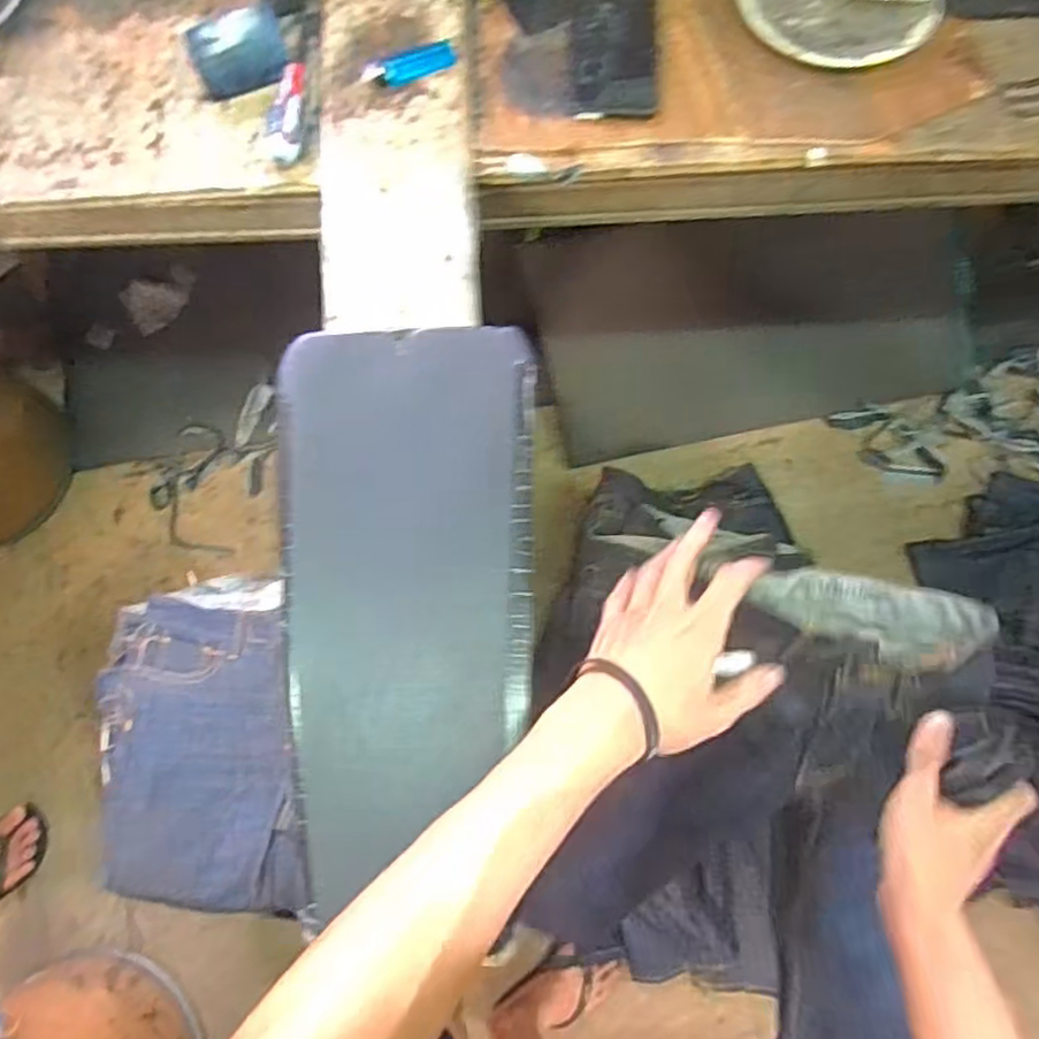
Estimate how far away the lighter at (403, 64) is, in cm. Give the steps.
Edge pixels: (360, 81), (455, 49)
Actual span ≈ 8.9 cm
Apparent span = √((455 − 360)² + (81 − 49)²) = 100 px
Focal length ≈ 730 px
Depth = focal length × actual span / apparent span = 730 × 8.9 / 100 = 65.0 cm
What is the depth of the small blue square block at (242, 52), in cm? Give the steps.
Edge pixels: (192, 67), (284, 38)
Actual span ≈ 8.6 cm
Apparent span = √((284 − 192)² + (67 − 38)²) = 96 px
Depth = focal length × actual span / apparent span = 730 × 8.6 / 96 = 65.4 cm
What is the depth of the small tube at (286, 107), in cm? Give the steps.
Edge pixels: (289, 62), (283, 166)
Actual span ≈ 9.2 cm
Apparent span = √((289 − 283)² + (166 − 62)²) = 104 px
Depth = focal length × actual span / apparent span = 730 × 9.2 / 104 = 64.6 cm
